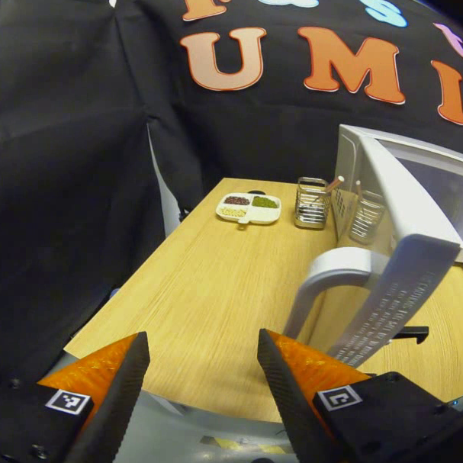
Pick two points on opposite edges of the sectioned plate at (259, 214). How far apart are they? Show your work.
Actual size ≈ 18.2 cm
Edges: (216, 208), (281, 208)
Size in pixels = 281 − 216 = 65 px
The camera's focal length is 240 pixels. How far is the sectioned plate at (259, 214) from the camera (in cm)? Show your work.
Distance from the camera = focal length × actual size / size in pixels = 240 × 18.2 / 65 = 67.2 cm
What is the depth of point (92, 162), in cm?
78.2
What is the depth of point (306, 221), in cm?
57.0
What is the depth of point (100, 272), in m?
0.963
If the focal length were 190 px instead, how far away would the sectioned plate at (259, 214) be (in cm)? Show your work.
Distance from the camera = focal length × actual size / size in pixels = 190 × 18.2 / 65 = 53.2 cm
